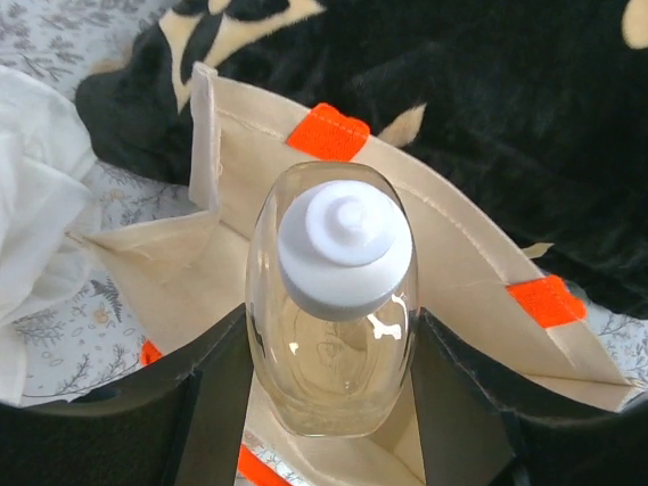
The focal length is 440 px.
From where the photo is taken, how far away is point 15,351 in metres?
0.398

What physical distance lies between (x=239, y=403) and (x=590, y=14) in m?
0.389

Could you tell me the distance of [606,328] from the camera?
0.586 metres

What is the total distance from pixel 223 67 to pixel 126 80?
8.8 centimetres

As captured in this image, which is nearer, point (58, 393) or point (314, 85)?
point (314, 85)

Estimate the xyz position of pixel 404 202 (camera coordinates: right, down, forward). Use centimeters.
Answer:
(5.4, -2.7, 29.7)

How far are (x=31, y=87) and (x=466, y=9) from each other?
1.337 ft

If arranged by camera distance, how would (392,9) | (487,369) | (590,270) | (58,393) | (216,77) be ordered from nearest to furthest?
(487,369) < (216,77) < (392,9) < (58,393) < (590,270)

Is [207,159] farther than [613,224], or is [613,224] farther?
[613,224]

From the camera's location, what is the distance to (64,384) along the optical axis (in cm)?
40.9

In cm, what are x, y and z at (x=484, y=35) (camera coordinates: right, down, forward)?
(12.1, -15.6, 33.2)

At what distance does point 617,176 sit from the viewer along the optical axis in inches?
15.55

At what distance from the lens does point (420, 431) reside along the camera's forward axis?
0.122 m

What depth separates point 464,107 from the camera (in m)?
0.355

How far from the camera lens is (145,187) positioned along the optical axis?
18.27 inches

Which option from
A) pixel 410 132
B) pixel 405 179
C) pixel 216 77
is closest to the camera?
pixel 216 77

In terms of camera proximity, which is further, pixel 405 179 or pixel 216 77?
pixel 405 179

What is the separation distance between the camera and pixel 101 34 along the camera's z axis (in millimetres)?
482

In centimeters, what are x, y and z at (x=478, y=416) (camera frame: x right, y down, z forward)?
(2.5, 2.8, 7.0)

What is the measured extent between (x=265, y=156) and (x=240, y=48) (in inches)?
4.19

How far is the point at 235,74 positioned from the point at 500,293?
0.256 m

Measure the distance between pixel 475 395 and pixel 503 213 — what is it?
0.398m

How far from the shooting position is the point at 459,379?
0.275ft
